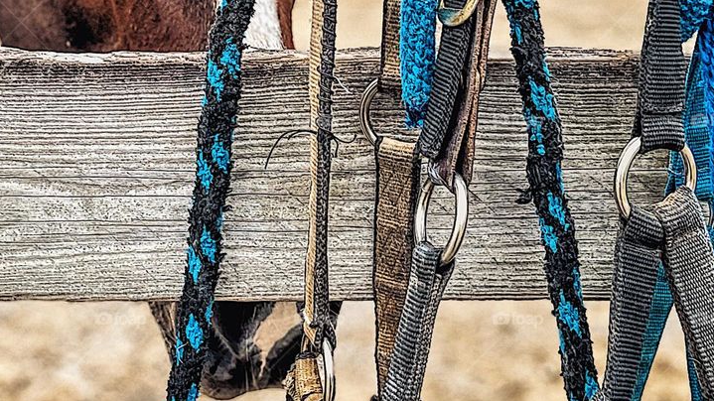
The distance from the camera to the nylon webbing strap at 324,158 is 991 mm.
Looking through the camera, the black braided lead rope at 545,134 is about 948 mm away.
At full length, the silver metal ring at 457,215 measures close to 53 mm.
